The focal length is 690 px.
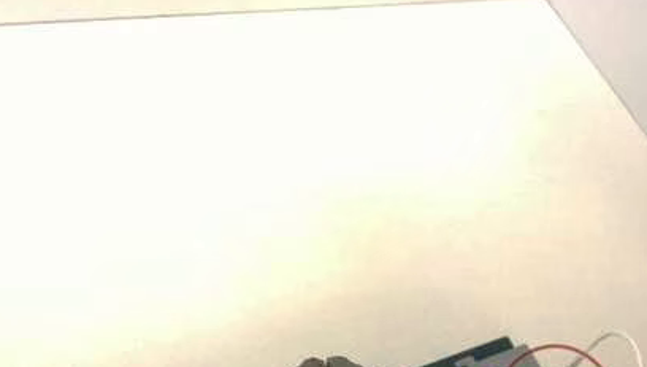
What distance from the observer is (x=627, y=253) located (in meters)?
0.723

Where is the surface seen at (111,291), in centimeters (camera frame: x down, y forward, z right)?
(8.5, 53.0, -16.8)

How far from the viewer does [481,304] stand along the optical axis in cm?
62.8

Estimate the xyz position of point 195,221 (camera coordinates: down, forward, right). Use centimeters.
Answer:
(3.4, 59.5, -11.1)

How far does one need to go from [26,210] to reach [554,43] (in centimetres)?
67.8

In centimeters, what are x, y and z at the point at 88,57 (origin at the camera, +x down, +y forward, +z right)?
(-12.2, 67.7, -23.0)

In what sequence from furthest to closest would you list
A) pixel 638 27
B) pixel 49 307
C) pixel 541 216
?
pixel 638 27
pixel 541 216
pixel 49 307

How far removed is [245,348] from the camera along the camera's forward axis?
532 mm

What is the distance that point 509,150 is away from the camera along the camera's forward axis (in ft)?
2.519

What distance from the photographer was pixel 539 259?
68.2cm

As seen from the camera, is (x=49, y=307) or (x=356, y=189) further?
(x=356, y=189)

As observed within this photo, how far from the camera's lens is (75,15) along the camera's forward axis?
0.698 m

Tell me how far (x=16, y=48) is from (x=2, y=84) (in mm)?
50

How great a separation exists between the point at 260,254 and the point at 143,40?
0.272 metres

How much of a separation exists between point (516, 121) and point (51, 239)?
0.519m

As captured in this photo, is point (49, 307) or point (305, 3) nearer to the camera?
point (49, 307)

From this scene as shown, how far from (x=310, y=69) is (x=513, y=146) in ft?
0.775

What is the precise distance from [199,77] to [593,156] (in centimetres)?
44.8

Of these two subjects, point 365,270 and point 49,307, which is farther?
point 365,270

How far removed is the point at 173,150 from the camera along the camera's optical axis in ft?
2.087

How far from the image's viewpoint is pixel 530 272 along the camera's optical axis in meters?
0.669

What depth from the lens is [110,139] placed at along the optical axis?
0.624 meters

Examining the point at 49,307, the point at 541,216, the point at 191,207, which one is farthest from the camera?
the point at 541,216
